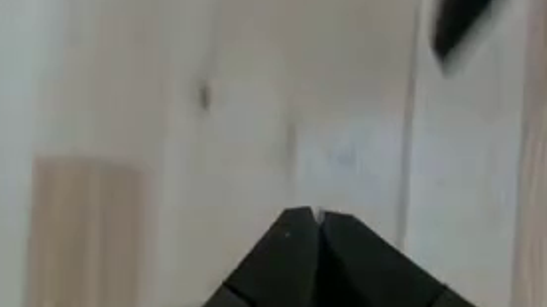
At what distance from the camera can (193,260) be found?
226 millimetres

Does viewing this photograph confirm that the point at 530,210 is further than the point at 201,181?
Yes

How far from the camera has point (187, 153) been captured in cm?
22.5

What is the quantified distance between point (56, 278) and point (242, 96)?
89 millimetres

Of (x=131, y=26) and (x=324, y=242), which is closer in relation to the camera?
(x=324, y=242)

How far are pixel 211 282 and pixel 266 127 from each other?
2.26 inches

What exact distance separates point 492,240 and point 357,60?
0.085 meters

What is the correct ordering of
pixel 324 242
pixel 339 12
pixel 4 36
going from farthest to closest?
pixel 339 12, pixel 4 36, pixel 324 242

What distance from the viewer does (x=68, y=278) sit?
0.717 ft

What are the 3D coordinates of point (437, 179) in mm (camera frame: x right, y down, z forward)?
(60, 9, 242)

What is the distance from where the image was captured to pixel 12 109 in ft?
0.702

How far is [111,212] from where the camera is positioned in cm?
22.1

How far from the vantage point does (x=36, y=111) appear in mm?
216

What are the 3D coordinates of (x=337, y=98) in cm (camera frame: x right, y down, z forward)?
(2.3, -2.0, 23.5)

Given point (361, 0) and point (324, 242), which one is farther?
point (361, 0)

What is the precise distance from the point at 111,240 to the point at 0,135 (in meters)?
0.051

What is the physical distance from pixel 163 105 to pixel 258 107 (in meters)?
0.033

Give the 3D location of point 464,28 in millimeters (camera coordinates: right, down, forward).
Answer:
(34, -22, 116)

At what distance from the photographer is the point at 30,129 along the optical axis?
215 millimetres

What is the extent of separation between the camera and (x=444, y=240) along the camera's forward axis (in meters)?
0.243

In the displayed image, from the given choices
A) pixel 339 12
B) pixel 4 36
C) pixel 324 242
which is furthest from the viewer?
pixel 339 12

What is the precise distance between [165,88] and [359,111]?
0.231 ft

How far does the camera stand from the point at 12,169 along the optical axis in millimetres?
214
